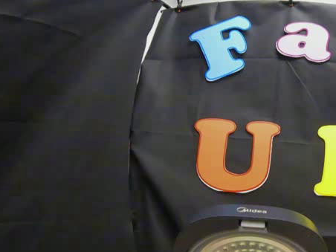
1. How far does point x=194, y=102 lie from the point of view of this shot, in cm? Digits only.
92.4
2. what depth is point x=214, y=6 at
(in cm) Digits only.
105.9
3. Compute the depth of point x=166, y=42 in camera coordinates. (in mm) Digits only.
1070
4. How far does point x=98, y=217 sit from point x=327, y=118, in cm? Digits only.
92.9
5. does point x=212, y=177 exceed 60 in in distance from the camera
nope
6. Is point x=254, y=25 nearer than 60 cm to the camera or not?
nope
